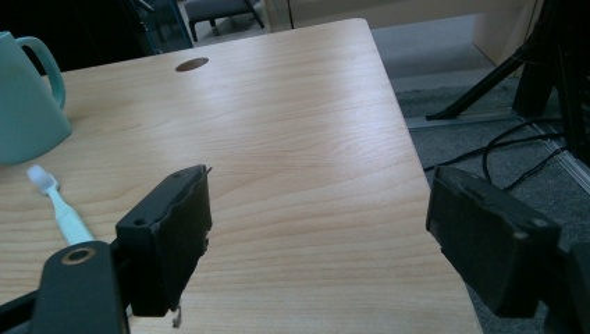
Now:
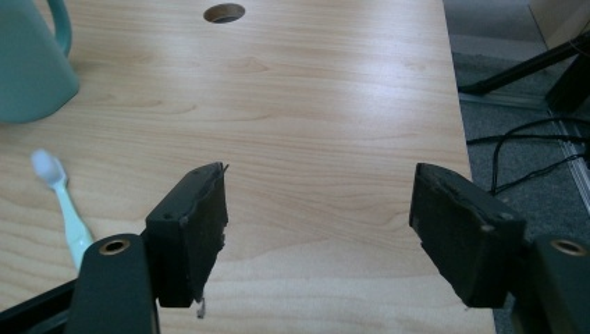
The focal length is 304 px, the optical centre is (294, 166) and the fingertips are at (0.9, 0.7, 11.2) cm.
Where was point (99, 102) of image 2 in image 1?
[88, 135]
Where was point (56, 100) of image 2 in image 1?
[51, 140]
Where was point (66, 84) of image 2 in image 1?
[60, 126]
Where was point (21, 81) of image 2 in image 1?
[22, 123]
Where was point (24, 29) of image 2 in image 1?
[25, 81]
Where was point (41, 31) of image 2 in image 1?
[39, 83]
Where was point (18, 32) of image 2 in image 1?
[21, 83]
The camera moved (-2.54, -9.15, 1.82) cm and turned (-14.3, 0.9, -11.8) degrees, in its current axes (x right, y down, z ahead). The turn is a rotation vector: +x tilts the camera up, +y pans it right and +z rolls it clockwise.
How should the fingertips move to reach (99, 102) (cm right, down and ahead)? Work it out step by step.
Match in image 1: (88, 135)
Lens distortion: small
Corrected for the turn = (88, 135) rotated by (14.3, -0.9, 11.8) degrees = (84, 7)
Parallax in y = 7 - 102 = -95 px
Pixels from centre = 7 - 166 = -159 px
Depth = (focal length · move down - pixels from centre · move ahead) / parallax = (304 · (-9.15) - (-159) · 1.82) / (-95) = (-2781.6 - (-289.38)) / (-95) = -2492.22 / (-95) = 26.2 cm
Right of the camera ≈ -17.0 cm
Down from the camera ≈ -5.6 cm
Offset = (right, down, depth) - fingertips = (-17.0, -5.6, 26.2) - (0.9, 0.7, 11.2) = (-17.9, -6.3, 15.0) cm
Would closing now pinch that exact spot? no
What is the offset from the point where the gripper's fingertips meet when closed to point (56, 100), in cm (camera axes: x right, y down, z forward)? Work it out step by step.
Match in image 1: (51, 140)
Lens distortion: small
Corrected for the turn = (51, 140) rotated by (14.3, -0.9, 11.8) degrees = (43, 4)
Parallax in y = 4 - 100 = -96 px
Pixels from centre = 4 - 166 = -162 px
Depth = (focal length · move down - pixels from centre · move ahead) / parallax = (304 · (-9.15) - (-162) · 1.82) / (-96) = (-2781.6 - (-294.84)) / (-96) = -2486.76 / (-96) = 25.9 cm
Right of the camera ≈ -20.6 cm
Down from the camera ≈ -5.7 cm
Offset = (right, down, depth) - fingertips = (-20.6, -5.7, 25.9) - (0.9, 0.7, 11.2) = (-21.5, -6.4, 14.7) cm
Would closing now pinch that exact spot? no
